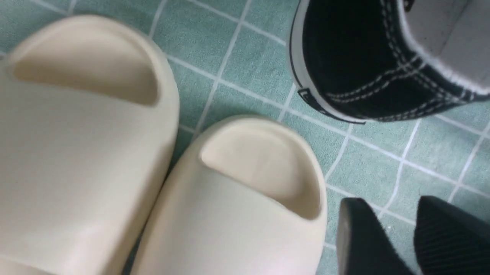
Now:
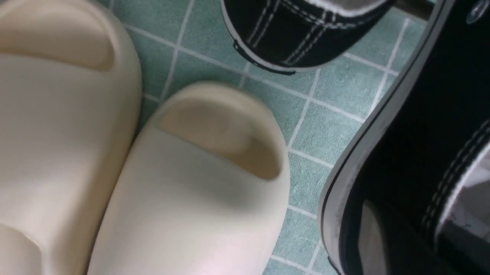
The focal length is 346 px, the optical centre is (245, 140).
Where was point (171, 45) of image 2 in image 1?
[211, 77]
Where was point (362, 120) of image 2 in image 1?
[398, 157]
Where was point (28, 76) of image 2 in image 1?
[74, 109]
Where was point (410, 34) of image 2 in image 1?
hidden
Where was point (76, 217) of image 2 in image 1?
[114, 259]
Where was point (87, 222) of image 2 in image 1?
[122, 264]
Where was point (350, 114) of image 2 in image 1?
[387, 152]
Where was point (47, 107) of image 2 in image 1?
[93, 143]
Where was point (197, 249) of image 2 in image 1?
out of view
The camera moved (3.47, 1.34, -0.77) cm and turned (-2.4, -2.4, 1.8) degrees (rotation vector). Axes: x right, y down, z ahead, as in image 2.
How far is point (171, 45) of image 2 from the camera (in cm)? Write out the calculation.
Same point in image 1: (211, 77)
Lens distortion: small
With the camera's turn undone = (211, 77) rotated by (2.4, 2.4, -1.8) degrees = (223, 63)
Shift in x = 223 − 171 = 52 px
Pixels from centre = 223 − 245 = -22 px
Depth = (focal length × move right − pixels from centre × move ahead) / shift = (346 × 3.47 − (-22) × (-0.77)) / 52 = (1200.62 − 16.94) / 52 = 1183.68 / 52 = 22.8 cm
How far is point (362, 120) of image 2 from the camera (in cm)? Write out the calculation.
Same point in image 1: (398, 157)
Lens distortion: small
With the camera's turn undone = (398, 157) rotated by (2.4, 2.4, -1.8) degrees = (416, 138)
Shift in x = 416 − 362 = 54 px
Pixels from centre = 416 − 245 = 171 px
Depth = (focal length × move right − pixels from centre × move ahead) / shift = (346 × 3.47 − 171 × (-0.77)) / 54 = (1200.62 − (-131.67)) / 54 = 1332.29 / 54 = 24.7 cm
